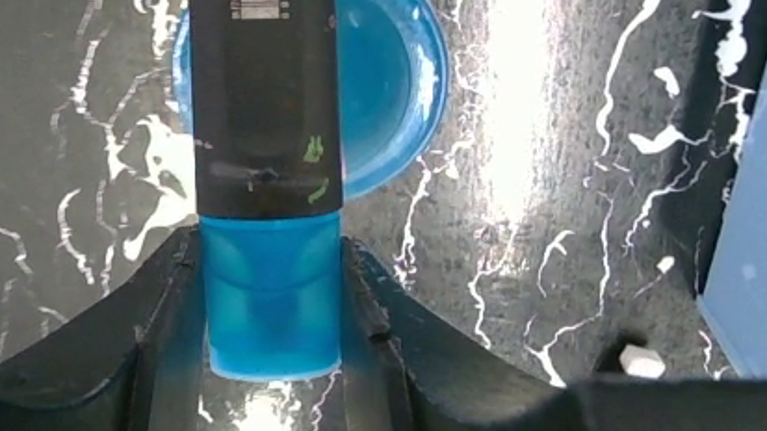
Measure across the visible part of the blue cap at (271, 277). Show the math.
Real size ≈ 3.0 cm
Opposite edges: (269, 220), (276, 378)
Apparent size = sqrt((276 - 269)^2 + (378 - 220)^2) = 158 px
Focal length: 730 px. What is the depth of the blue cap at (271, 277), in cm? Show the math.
Distance from the camera = focal length * real size / apparent size = 730 * 3.0 / 158 = 13.9 cm
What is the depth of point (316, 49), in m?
0.125
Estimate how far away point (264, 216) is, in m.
0.128
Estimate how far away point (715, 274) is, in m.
0.248
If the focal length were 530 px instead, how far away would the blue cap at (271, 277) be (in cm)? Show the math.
Distance from the camera = focal length * real size / apparent size = 530 * 3.0 / 158 = 10.1 cm
